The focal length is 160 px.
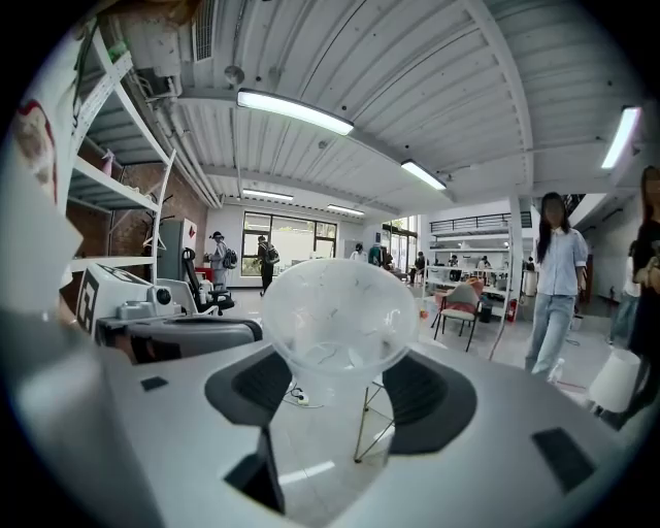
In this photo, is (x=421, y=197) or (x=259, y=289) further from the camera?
(x=259, y=289)

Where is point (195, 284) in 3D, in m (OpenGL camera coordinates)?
(-1.751, -0.263, -1.545)

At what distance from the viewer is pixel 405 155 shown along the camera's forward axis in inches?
88.21

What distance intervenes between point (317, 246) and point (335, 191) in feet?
7.581

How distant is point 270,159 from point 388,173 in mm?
2384

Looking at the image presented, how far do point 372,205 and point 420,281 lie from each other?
3.142 metres

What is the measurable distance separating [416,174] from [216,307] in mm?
3370

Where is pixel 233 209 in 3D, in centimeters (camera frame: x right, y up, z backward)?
(-342.3, 178.4, -451.6)

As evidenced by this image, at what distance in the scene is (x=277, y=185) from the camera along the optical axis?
3.225 meters

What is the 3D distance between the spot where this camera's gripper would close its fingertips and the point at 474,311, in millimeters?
2816

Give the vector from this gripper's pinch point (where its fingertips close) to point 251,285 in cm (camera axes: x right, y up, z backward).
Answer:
(-288.6, -70.2, -479.7)

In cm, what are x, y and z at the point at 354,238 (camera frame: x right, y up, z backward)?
(73.3, 97.0, -611.2)

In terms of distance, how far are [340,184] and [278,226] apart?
9.331ft

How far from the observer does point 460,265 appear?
301.9 centimetres

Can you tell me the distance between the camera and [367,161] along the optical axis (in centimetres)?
257.5

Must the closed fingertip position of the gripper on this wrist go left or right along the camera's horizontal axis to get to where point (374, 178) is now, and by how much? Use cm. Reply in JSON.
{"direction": "right", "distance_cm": 88.1}

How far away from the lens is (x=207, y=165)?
2414mm

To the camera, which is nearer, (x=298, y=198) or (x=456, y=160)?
(x=456, y=160)

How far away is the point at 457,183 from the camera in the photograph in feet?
8.928

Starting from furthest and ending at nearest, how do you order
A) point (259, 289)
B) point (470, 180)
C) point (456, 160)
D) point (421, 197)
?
point (259, 289)
point (421, 197)
point (470, 180)
point (456, 160)

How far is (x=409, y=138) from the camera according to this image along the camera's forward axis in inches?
72.04

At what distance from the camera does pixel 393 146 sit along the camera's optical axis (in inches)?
82.08

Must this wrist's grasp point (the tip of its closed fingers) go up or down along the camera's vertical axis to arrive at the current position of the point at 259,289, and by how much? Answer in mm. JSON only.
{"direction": "down", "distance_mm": 827}

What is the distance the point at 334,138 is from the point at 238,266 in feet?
15.298

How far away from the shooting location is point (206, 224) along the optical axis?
408.4cm

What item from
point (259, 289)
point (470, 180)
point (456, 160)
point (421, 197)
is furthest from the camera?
point (259, 289)

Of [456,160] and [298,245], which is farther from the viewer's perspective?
[298,245]
